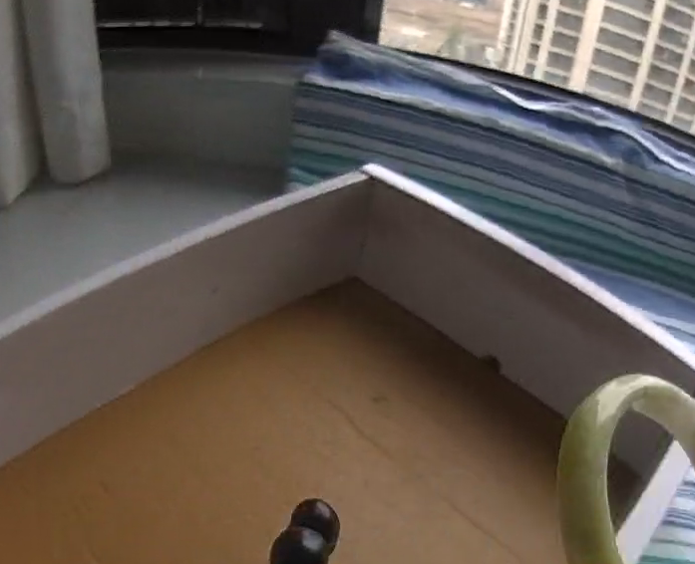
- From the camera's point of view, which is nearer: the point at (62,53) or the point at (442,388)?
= point at (442,388)
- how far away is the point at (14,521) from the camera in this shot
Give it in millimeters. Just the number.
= 303
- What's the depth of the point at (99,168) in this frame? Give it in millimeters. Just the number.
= 660
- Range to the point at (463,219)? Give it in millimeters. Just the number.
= 453
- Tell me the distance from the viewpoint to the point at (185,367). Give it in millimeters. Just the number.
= 424
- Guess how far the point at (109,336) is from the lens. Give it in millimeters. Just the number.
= 369
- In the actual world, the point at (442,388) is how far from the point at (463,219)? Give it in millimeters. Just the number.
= 125
